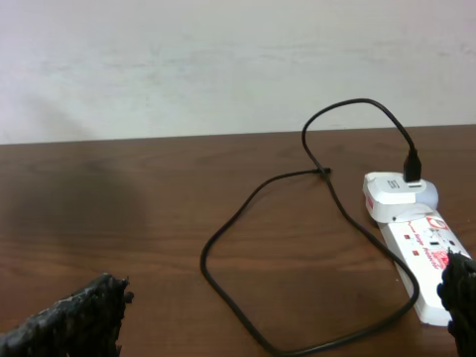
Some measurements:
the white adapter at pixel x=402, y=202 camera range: 12.8in
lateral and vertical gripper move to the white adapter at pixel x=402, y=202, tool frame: 5.2in right; 3.4in down
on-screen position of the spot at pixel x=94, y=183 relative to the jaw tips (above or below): above
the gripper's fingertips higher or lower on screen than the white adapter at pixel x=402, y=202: lower
